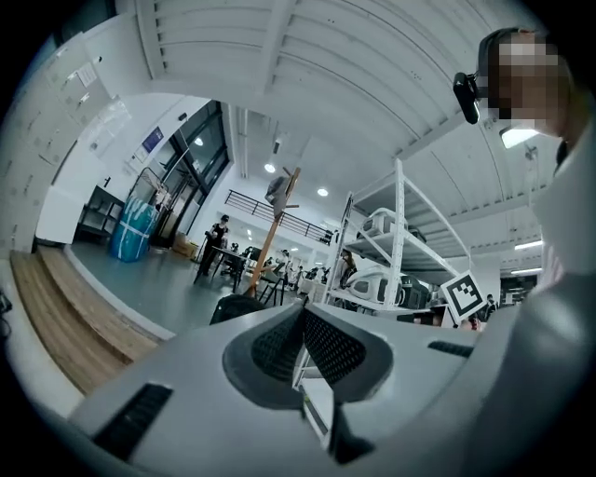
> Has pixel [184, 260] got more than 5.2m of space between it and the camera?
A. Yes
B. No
B
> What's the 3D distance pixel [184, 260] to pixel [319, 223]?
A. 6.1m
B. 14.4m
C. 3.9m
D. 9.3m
A
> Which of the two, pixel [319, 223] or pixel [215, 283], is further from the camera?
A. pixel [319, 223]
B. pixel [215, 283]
A
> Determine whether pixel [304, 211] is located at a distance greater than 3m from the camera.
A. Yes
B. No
A
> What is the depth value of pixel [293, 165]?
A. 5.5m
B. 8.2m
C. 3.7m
A
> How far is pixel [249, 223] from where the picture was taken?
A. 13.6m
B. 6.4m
B
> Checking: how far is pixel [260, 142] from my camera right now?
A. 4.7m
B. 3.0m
A
